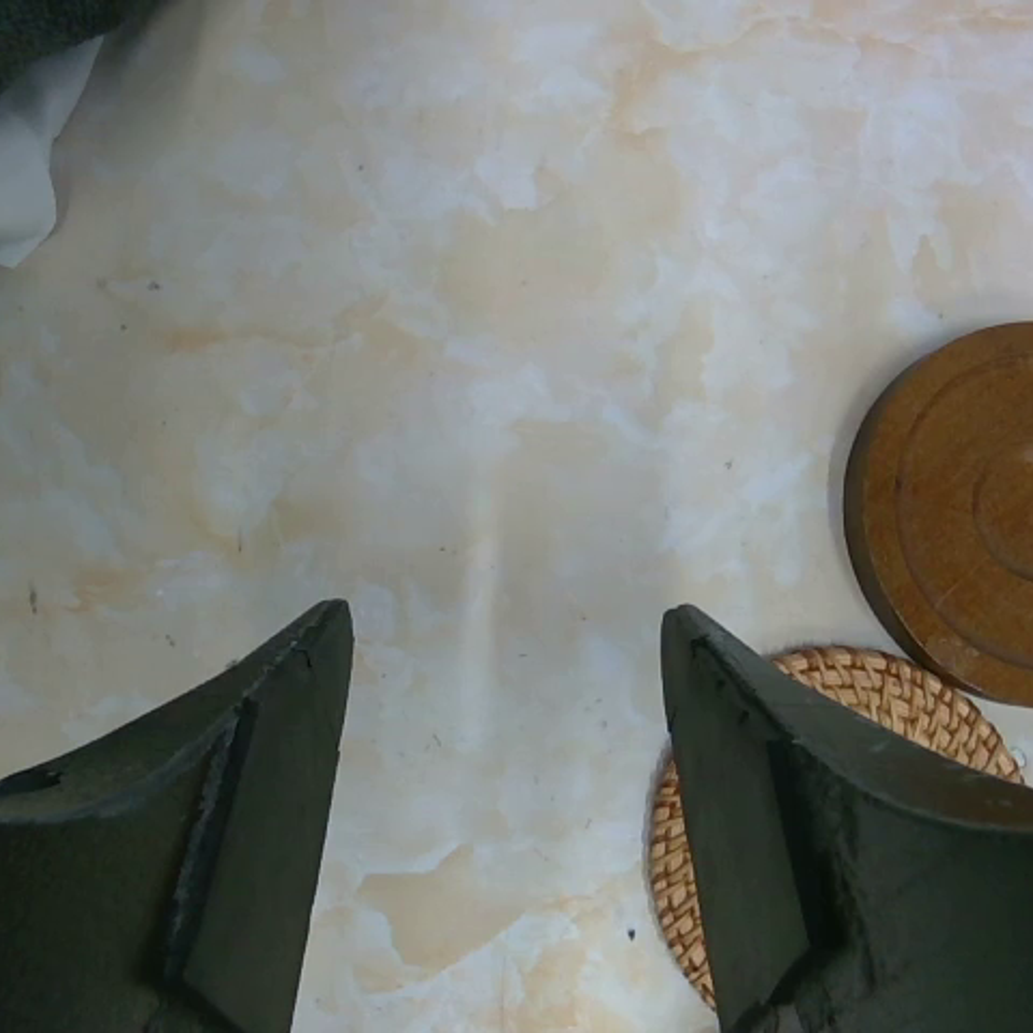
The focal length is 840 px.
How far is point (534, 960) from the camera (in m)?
0.22
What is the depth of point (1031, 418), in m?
0.24
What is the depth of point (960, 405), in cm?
23.6
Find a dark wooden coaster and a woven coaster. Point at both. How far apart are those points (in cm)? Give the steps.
Dark wooden coaster: at (1014, 472), depth ≈ 23.6 cm
Woven coaster: at (881, 687), depth ≈ 22.9 cm
Gap across the image ≈ 7.2 cm
Depth gap = 23.6 - 22.9 = 0.7 cm
Straight-line distance = √(gap across the image² + depth gap²) = √(7.2² + 0.7²) = 7.2 cm
